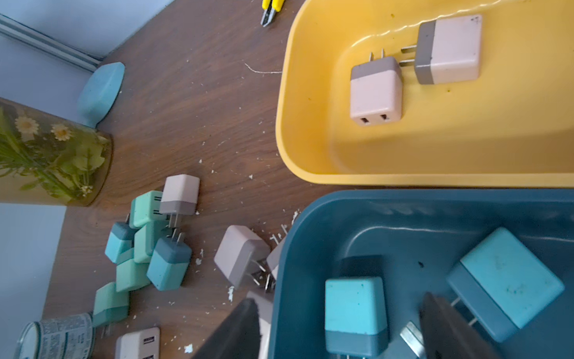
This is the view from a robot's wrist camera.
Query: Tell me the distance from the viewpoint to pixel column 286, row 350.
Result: 18.8 centimeters.
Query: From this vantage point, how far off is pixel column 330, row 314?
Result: Roughly 19.6 centimeters from the viewpoint.
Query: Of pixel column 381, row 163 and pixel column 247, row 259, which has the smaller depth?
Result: Looks like pixel column 381, row 163.
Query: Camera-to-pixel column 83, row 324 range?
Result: The depth is 47.1 centimeters.
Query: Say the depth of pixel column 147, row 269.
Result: Estimated at 40.6 centimeters.
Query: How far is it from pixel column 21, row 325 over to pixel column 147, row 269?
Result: approx 41.9 centimeters
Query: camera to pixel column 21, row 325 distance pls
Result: Estimated at 62.8 centimeters.
